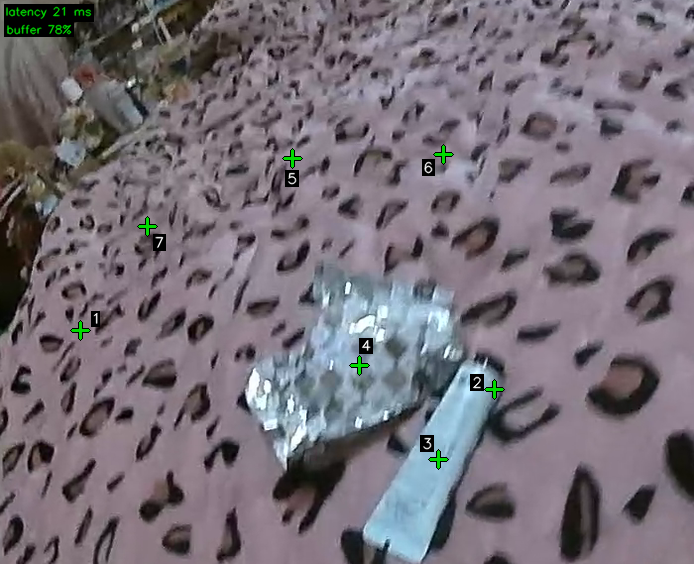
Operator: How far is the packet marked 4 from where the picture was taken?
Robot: Its depth is about 13.0 in.
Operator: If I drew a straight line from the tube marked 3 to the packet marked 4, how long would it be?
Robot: 2.8 in or so.
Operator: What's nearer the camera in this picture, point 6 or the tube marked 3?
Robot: That's the tube marked 3.
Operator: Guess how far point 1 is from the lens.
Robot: I'd estimate 25.0 in.
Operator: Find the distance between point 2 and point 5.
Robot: Best guess: 18.2 in.
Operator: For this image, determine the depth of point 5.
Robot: It's 27.3 in away.
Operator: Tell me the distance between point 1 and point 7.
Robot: Around 7.0 in.
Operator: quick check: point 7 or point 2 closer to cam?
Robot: Should be point 2.
